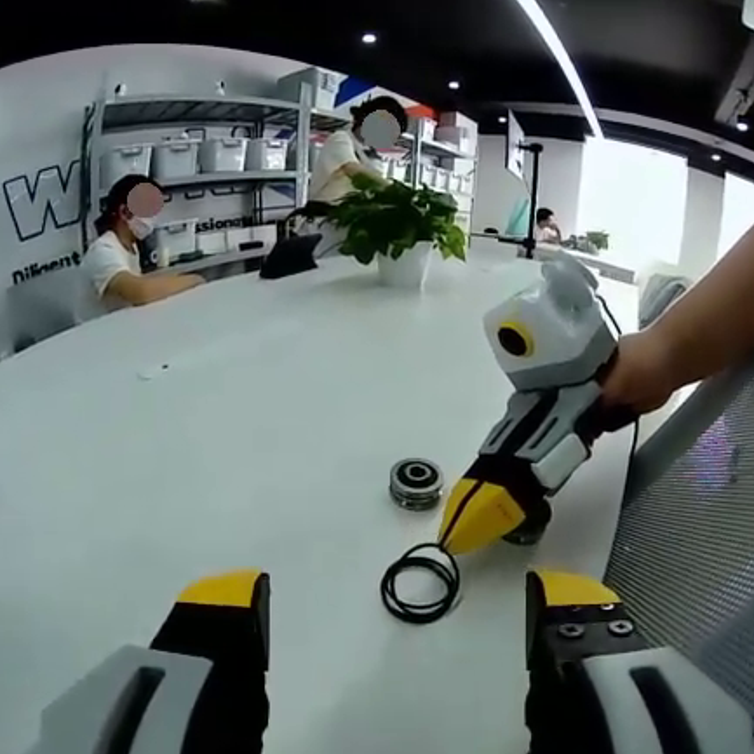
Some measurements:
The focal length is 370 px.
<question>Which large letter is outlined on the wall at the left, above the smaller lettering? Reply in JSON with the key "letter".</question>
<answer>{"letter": "W"}</answer>
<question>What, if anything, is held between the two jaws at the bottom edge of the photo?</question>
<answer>Nothing, they're open and empty</answer>
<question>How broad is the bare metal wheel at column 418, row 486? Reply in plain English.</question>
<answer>That'd be about 4.0cm.</answer>
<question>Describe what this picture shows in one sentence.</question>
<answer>A hand holds a yellow-tipped gripper device over a white table with black rings and a round metal part on it, while people and shelves of white bins are seen in the background.</answer>
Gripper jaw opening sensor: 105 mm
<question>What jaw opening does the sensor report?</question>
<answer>105 mm</answer>
